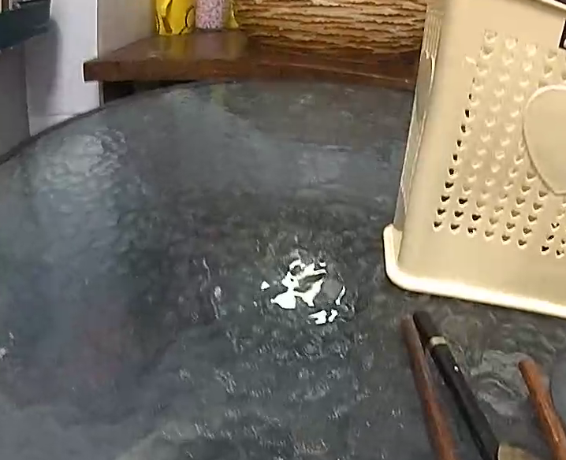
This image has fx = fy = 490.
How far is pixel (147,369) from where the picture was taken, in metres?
0.184

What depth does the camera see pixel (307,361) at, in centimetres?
19.3

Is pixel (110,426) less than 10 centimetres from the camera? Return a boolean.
false

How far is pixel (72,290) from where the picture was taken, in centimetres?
22.5

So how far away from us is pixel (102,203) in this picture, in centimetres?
30.3

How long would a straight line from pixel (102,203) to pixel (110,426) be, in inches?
7.0

